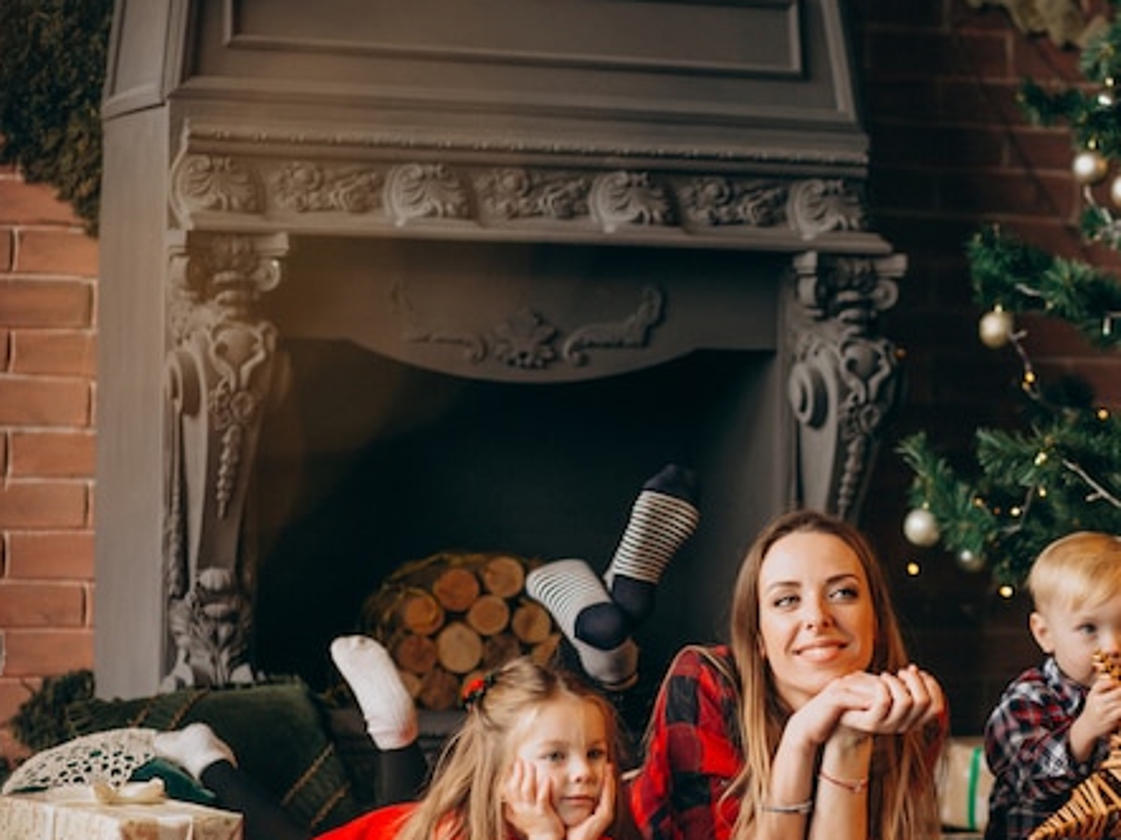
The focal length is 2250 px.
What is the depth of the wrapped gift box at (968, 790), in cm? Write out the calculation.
Edge pixels: (965, 738), (965, 831)
Physical size ~ 17.5 cm
Apparent size = 831 - 738 = 93 px
Distance = focal length * physical size / apparent size = 2250 * 17.5 / 93 = 423.4 cm
